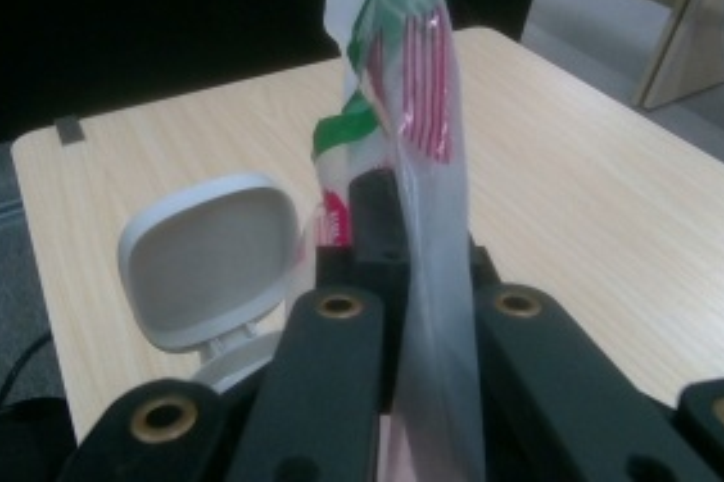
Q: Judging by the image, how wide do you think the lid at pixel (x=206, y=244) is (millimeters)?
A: 73 mm
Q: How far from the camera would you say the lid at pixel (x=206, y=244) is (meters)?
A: 0.218 m
